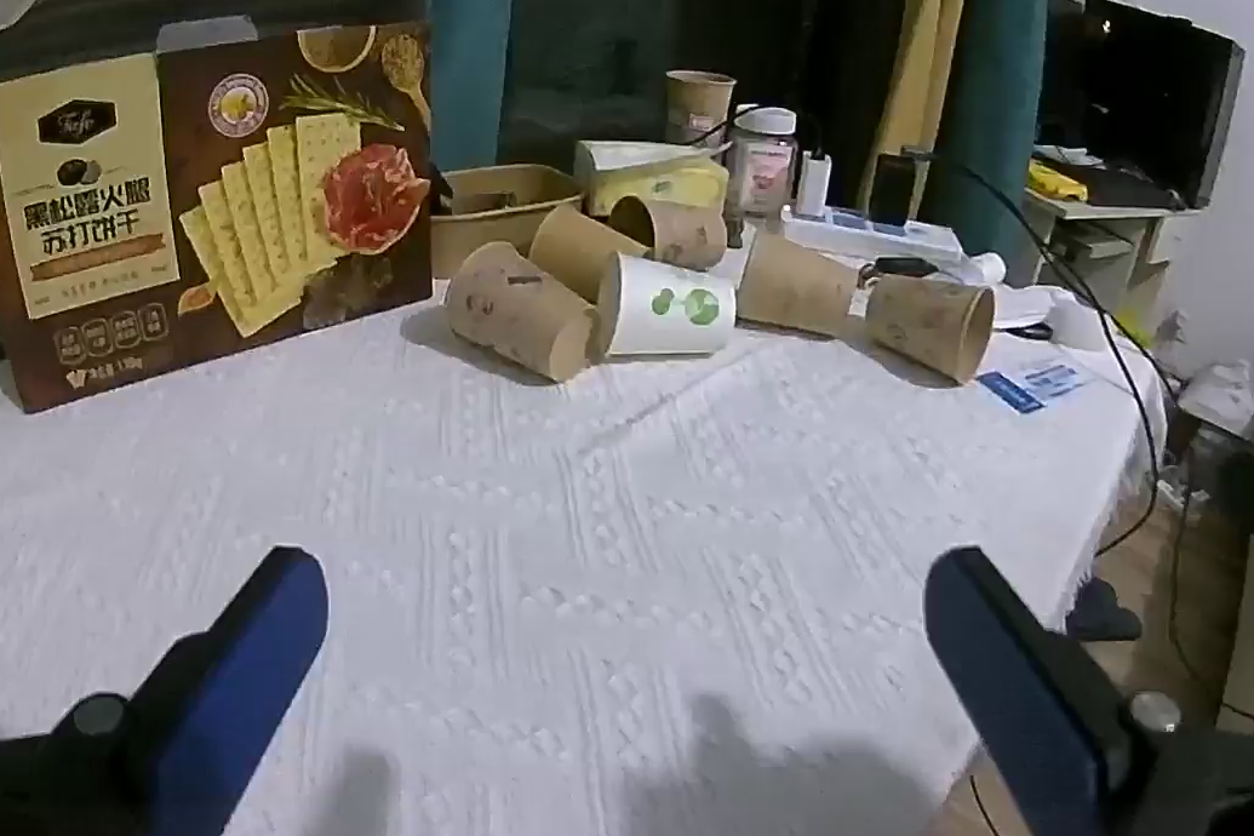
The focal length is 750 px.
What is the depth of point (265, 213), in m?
0.45
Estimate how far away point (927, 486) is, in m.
0.41
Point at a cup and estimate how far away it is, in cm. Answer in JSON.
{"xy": [654, 310], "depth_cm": 48.3}
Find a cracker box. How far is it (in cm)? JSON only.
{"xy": [196, 169], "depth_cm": 40.7}
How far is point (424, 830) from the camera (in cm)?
21.3
